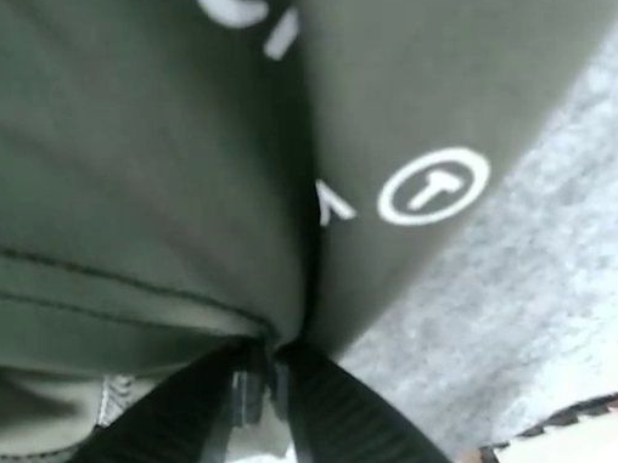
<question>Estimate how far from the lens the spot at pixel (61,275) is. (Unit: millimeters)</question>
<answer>86 millimetres or so.</answer>
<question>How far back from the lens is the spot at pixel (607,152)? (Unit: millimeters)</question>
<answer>Around 109 millimetres.</answer>
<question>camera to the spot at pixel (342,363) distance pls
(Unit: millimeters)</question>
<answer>Its depth is about 131 millimetres.</answer>
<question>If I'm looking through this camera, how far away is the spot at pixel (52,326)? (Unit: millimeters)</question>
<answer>Close to 91 millimetres.</answer>
